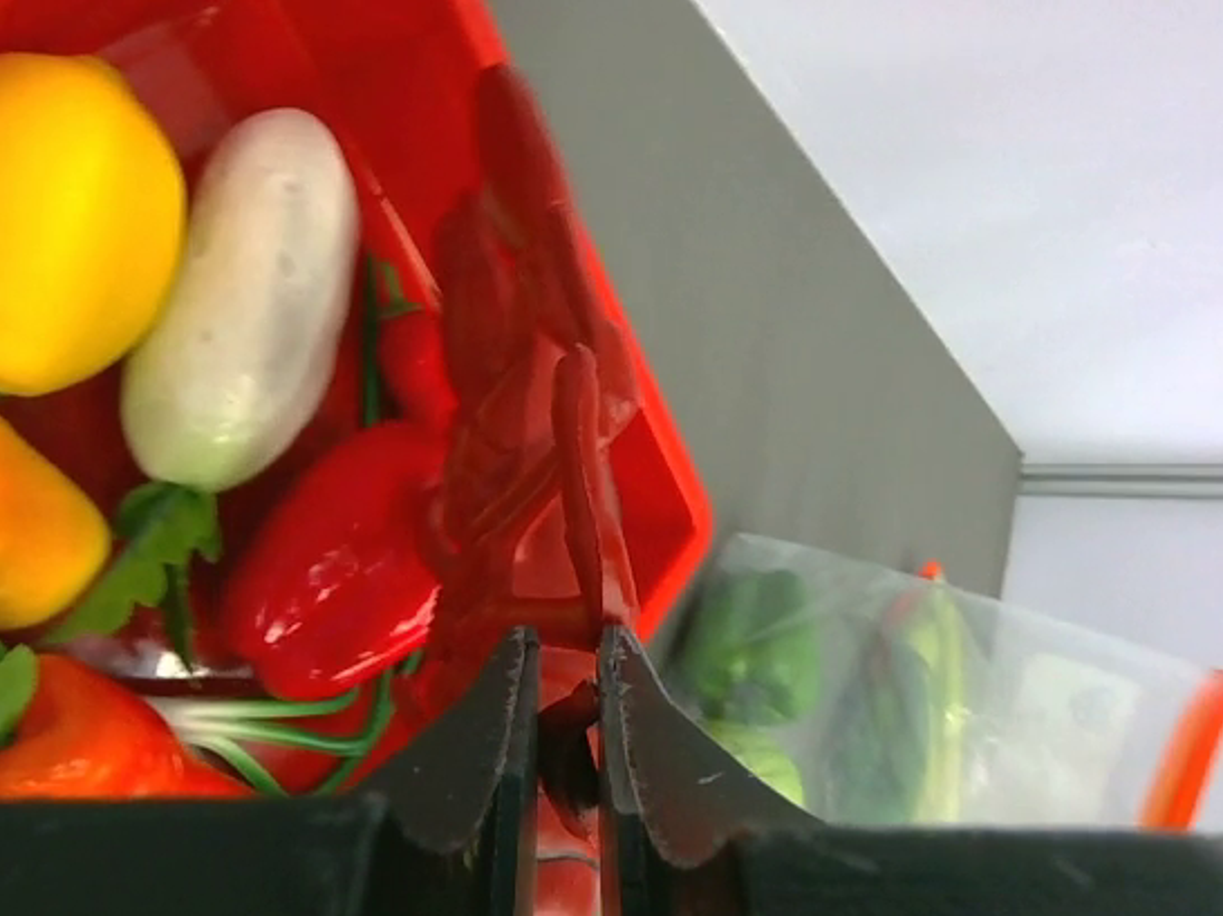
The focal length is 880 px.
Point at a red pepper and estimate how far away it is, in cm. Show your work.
Location: (339, 569)
Edges: (324, 697), (340, 443)
Size in the image = sqrt((340 - 324)^2 + (697 - 443)^2) = 255 px
Actual size: about 8.2 cm
Distance from the camera = focal length * actual size / size in the image = 880 * 8.2 / 255 = 28.3 cm
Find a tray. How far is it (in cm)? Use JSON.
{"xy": [285, 43], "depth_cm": 30.3}
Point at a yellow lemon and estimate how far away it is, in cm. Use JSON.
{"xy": [32, 222], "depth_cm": 20.5}
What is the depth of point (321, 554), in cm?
26.6
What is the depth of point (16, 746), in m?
0.207
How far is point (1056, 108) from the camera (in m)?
0.505
